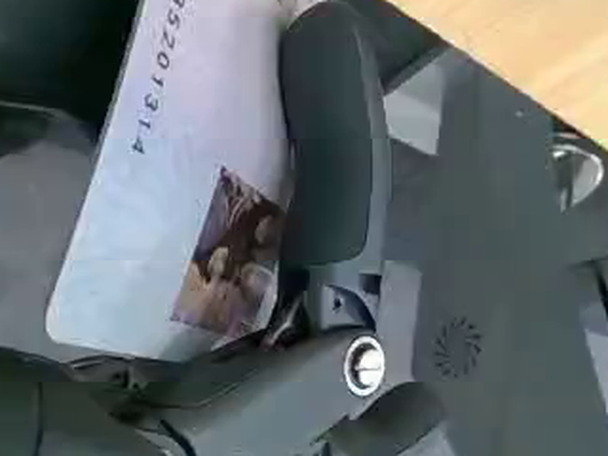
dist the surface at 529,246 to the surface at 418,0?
approx 110 cm
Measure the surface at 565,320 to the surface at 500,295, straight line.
My estimate is 14 cm.
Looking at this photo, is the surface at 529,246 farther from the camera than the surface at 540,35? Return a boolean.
true
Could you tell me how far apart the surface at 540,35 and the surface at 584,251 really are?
It comes to 203 cm.
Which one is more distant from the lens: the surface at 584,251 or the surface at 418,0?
The surface at 584,251, I'd say.
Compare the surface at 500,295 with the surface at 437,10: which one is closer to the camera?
The surface at 437,10.
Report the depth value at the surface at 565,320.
About 129 cm.
